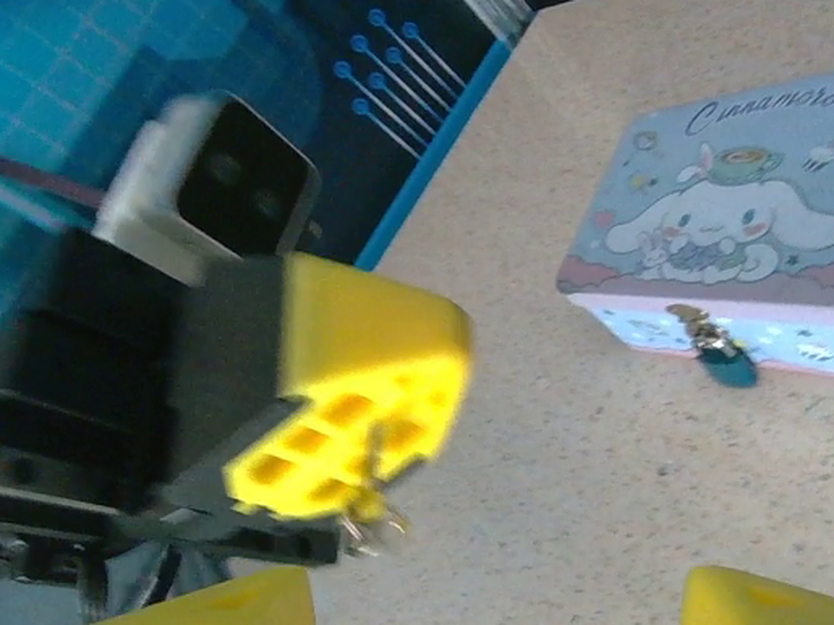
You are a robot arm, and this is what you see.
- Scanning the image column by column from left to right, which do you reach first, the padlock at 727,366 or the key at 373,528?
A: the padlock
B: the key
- B
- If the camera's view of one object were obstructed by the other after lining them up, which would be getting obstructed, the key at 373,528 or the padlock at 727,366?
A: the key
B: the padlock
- B
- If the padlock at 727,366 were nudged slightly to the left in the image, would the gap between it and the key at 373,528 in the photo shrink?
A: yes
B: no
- A
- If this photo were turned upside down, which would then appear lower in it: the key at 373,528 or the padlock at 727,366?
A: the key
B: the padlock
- B
